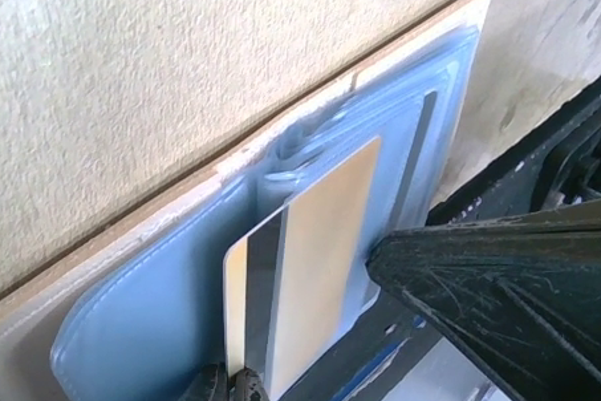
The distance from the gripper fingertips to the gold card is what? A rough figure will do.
4 cm.
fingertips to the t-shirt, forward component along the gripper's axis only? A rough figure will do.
I don't see any t-shirt in this image.
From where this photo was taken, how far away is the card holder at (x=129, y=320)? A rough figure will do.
11 cm.
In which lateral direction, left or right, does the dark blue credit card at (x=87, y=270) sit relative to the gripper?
I can't find the dark blue credit card in this picture.
